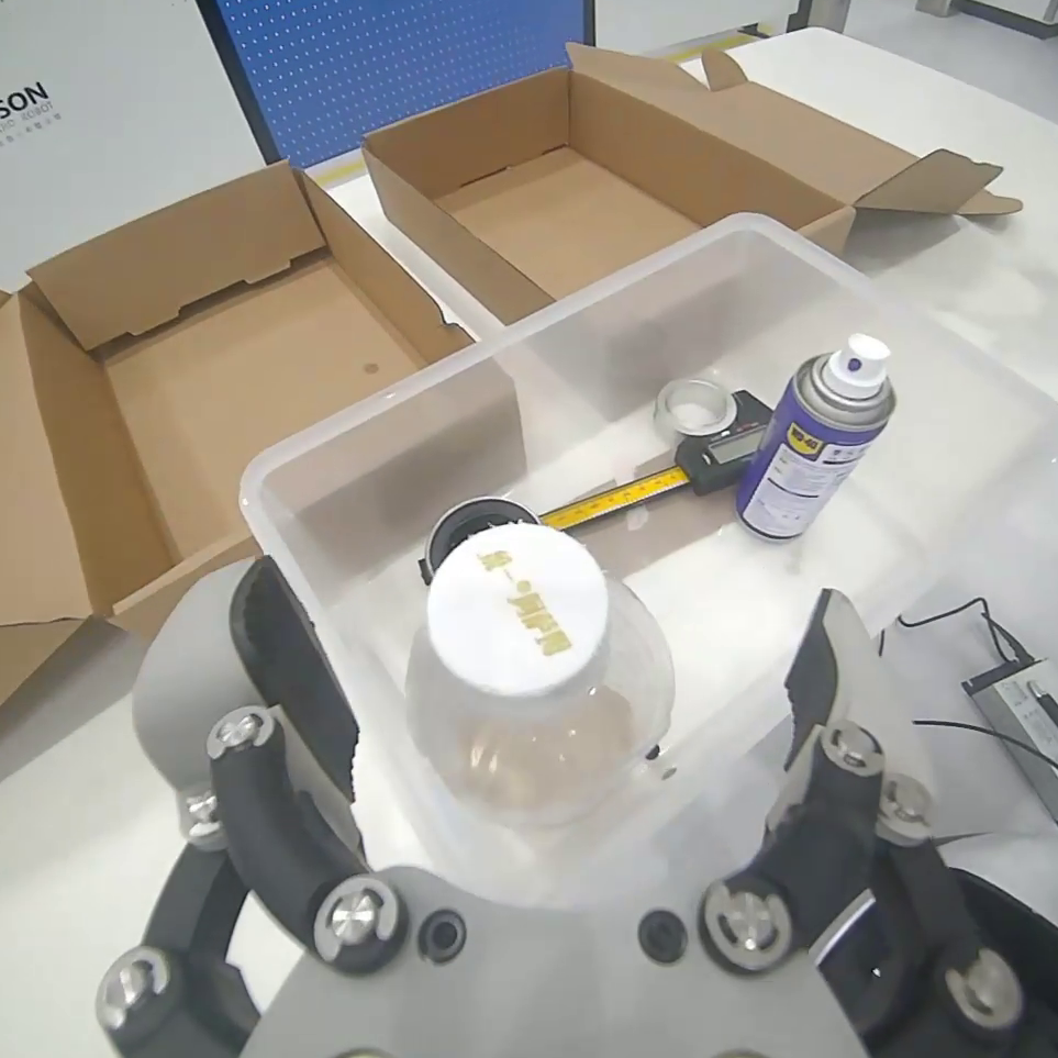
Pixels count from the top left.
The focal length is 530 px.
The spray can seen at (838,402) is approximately 42 millimetres in width.
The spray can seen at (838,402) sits 205 millimetres from the camera.
